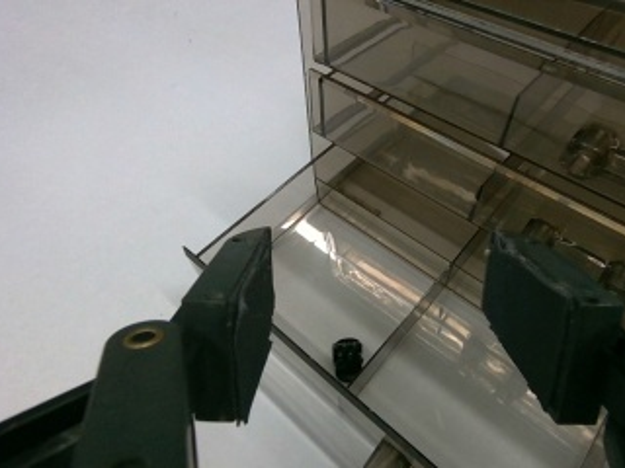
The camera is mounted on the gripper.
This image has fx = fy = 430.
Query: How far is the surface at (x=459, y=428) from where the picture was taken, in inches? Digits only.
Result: 5.7
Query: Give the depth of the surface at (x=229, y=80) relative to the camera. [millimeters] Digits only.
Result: 282
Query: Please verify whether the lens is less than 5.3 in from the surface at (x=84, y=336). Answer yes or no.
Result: no
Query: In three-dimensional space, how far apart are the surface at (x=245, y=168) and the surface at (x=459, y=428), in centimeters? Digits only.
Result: 16.0
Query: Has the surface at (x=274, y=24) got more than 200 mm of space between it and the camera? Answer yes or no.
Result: yes
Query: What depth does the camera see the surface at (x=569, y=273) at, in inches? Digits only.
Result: 2.8
